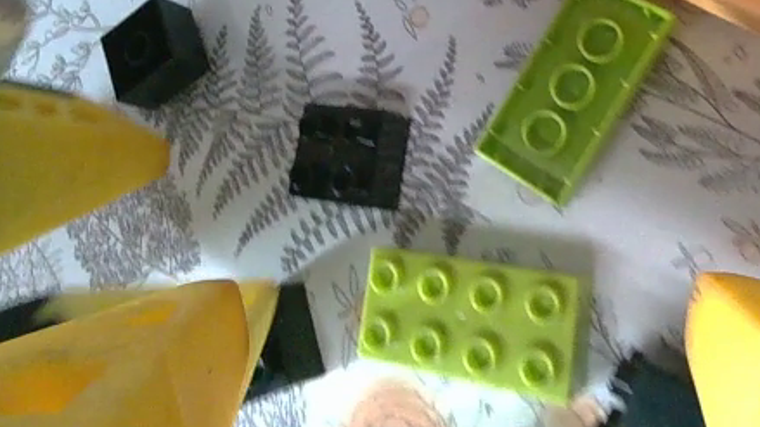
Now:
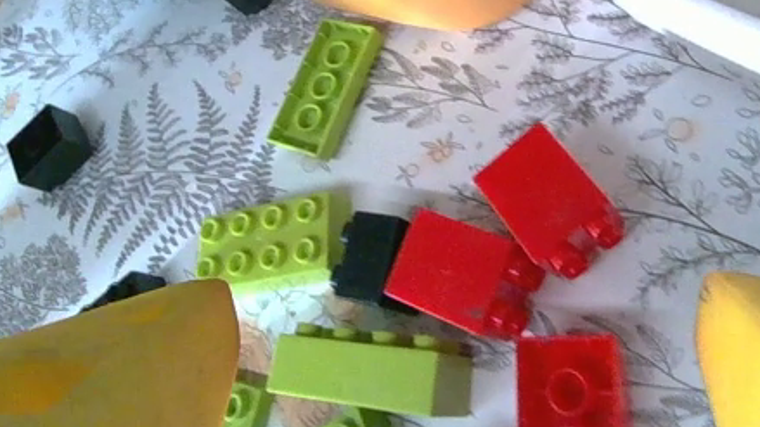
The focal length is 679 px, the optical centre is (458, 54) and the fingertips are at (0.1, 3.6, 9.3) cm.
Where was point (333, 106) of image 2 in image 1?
[590, 128]
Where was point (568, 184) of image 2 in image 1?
out of view
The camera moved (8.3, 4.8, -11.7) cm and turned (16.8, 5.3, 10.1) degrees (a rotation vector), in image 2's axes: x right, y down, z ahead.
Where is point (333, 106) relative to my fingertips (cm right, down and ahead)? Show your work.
Match in image 1: (590, 128)
Lens distortion: small
Without the rotation = (590, 128) rotated by (-16.8, -5.3, -10.1) degrees = (563, 318)
Parallax in x = 563 - 333 = 230 px
Pixels from centre = 563 - 458 = 105 px
Depth = (focal length * move right - pixels from centre * move ahead) / parallax = (679 * 8.3 - 105 * (-11.7)) / 230 = (5635.7 - (-1228.5)) / 230 = 6864.2 / 230 = 29.8 cm
Right of the camera = (x - centre x) * depth / focal length = (333 - 458) * 29.8 / 679 = -5.5 cm
Down from the camera = (y - centre y) * depth / focal length = (106 - 54) * 29.8 / 679 = 2.3 cm
Offset = (right, down, depth) - fingertips = (-5.5, 2.3, 29.8) - (0.1, 3.6, 9.3) = (-5.6, -1.3, 20.5) cm
If I closed now, would that point be between the fingertips? no
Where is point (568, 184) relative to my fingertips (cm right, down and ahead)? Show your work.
Match in image 1: out of view, so can't triangulate
Depth by eye ~ 22.3 cm
Right of the camera = (x - centre x) * depth / focal length = (568 - 458) * 22.3 / 679 = 3.6 cm
Down from the camera = (y - centre y) * depth / focal length = (184 - 54) * 22.3 / 679 = 4.3 cm
Offset = (right, down, depth) - fingertips = (3.6, 4.3, 22.3) - (0.1, 3.6, 9.3) = (3.5, 0.7, 13.0) cm
If I closed now, would that point be between the fingertips? no
